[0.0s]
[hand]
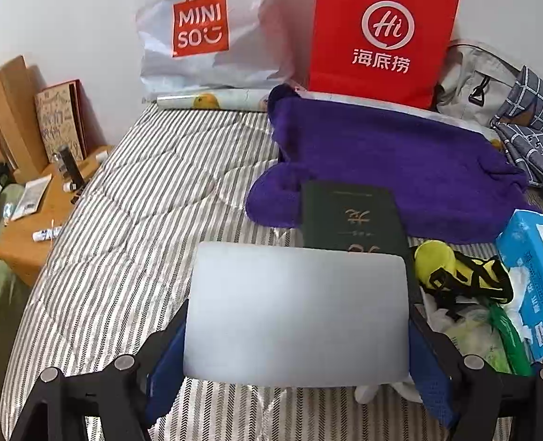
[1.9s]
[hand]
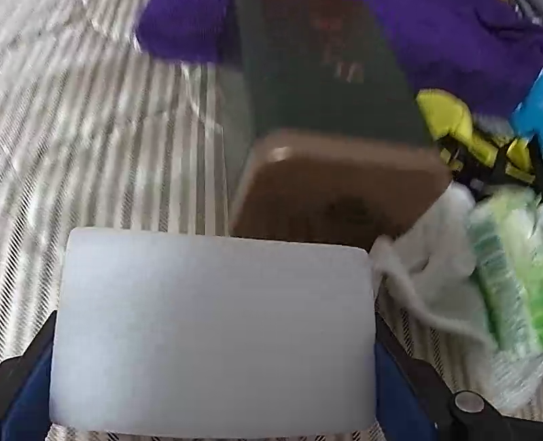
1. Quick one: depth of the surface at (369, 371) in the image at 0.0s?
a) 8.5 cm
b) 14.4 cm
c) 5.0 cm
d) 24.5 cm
a) 8.5 cm
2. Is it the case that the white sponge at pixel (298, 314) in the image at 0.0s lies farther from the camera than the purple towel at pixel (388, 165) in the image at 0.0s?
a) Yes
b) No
b) No
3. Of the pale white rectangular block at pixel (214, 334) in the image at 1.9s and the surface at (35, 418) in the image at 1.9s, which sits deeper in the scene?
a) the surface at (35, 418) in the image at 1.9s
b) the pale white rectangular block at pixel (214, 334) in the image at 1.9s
b) the pale white rectangular block at pixel (214, 334) in the image at 1.9s
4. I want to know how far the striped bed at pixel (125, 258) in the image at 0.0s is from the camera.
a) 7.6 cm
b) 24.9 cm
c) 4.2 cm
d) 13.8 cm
b) 24.9 cm
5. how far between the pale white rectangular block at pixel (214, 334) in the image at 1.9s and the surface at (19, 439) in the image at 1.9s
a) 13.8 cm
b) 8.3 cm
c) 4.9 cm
c) 4.9 cm
